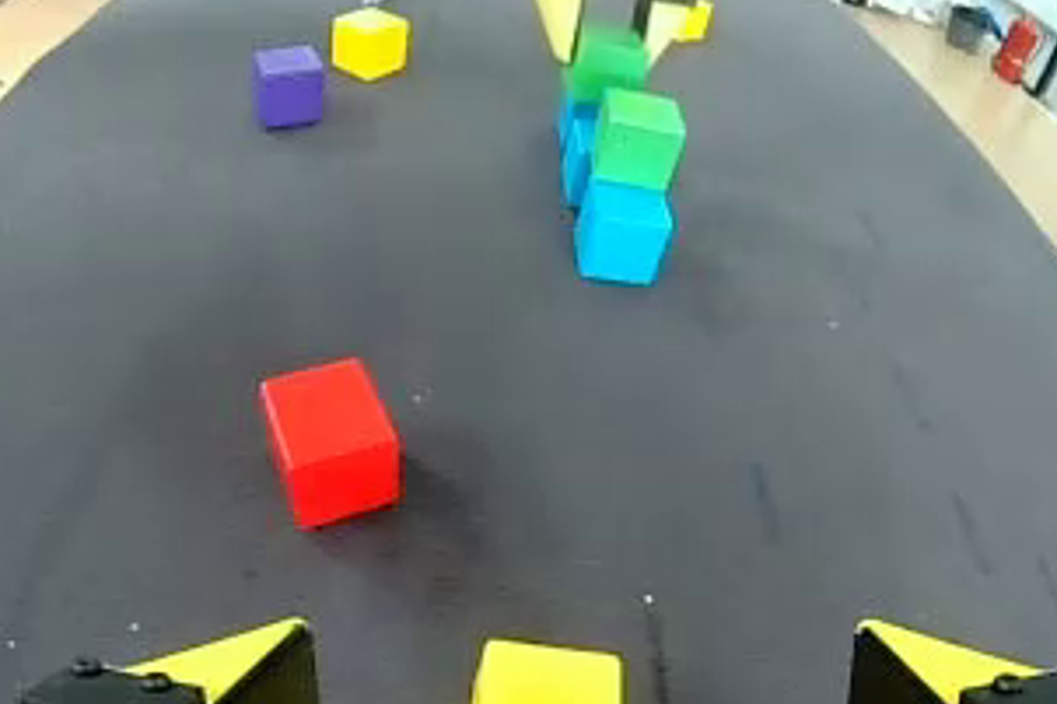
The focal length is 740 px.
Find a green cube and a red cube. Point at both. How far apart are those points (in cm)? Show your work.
Green cube: at (638, 127), depth ≈ 26.6 cm
Red cube: at (334, 443), depth ≈ 17.5 cm
Gap across the image ≈ 13.5 cm
Depth gap = 26.6 - 17.5 = 9.1 cm
Distance = √(gap across the image² + depth gap²) = √(13.5² + 9.1²) = 16.3 cm
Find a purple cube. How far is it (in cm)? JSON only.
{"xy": [288, 75], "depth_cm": 30.0}
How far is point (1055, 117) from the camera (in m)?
3.648
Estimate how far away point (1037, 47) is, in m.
3.701
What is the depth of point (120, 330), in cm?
21.5
